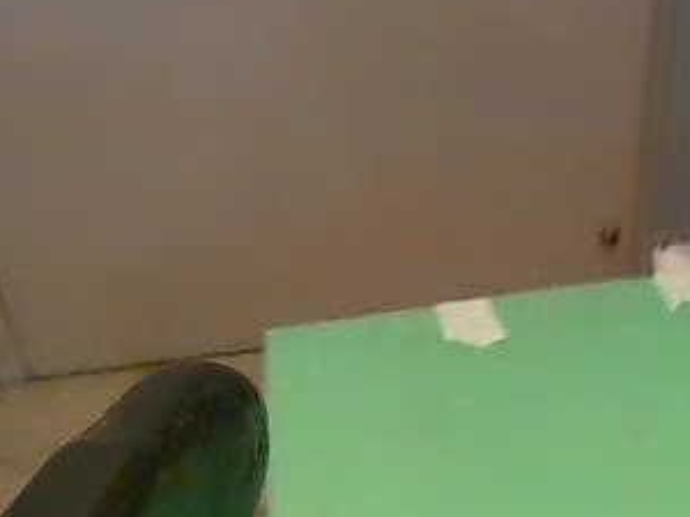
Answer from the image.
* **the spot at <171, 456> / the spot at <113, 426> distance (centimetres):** 0.7
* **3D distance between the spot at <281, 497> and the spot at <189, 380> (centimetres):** 34.2
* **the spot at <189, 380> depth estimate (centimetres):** 9.4
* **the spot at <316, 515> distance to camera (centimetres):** 40.9
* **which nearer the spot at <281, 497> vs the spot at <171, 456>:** spot at <171, 456>
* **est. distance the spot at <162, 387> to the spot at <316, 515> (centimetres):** 33.3
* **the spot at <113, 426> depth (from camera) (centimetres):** 8.4
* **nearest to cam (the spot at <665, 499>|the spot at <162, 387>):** spot at <162, 387>
